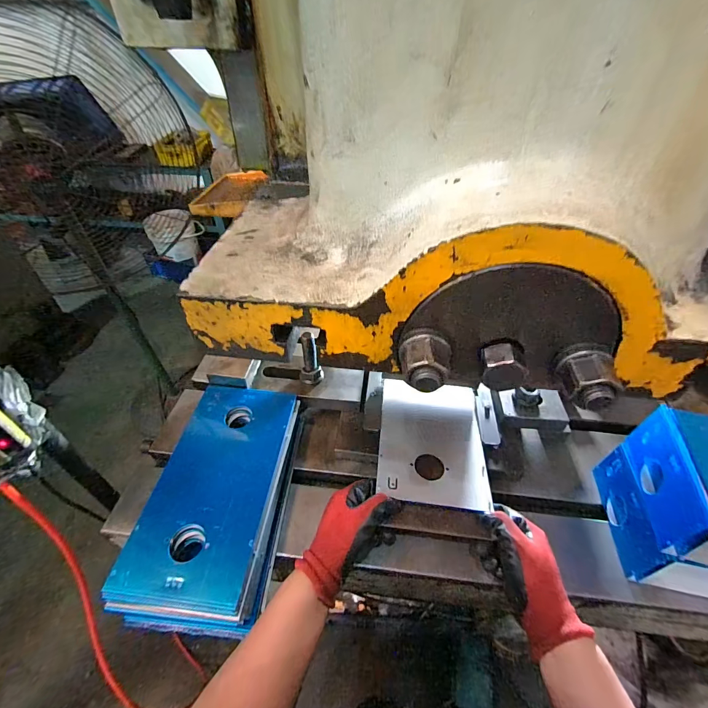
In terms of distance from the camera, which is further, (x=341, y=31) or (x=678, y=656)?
(x=678, y=656)

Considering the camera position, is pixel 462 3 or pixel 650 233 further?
pixel 650 233

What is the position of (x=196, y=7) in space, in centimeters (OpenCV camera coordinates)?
(-14.2, -31.4, 30.7)

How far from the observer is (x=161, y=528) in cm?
42.0

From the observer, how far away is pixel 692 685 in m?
1.053

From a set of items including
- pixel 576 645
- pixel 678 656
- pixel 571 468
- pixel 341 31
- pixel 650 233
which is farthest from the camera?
pixel 678 656

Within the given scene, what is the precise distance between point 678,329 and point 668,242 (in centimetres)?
5.9

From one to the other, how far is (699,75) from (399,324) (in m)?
0.201

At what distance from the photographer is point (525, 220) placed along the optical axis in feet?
0.628

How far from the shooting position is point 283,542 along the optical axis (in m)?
0.469

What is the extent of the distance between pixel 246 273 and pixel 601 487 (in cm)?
57.4

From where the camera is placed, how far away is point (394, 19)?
175mm

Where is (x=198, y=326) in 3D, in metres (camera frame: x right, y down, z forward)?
(-0.121, -0.022, 0.272)

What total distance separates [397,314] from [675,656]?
1532 mm

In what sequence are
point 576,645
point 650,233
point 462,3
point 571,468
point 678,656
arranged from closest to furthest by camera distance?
point 462,3 < point 650,233 < point 576,645 < point 571,468 < point 678,656

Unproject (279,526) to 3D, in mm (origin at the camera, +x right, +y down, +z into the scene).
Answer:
(-100, 231, 482)

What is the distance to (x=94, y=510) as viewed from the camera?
61.7 cm

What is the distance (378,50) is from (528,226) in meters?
0.125

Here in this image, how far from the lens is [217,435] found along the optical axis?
1.695 feet

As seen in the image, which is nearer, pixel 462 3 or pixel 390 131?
pixel 462 3

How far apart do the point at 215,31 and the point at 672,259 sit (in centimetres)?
43.4

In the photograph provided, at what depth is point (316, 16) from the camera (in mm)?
188

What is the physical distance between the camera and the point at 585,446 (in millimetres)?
577
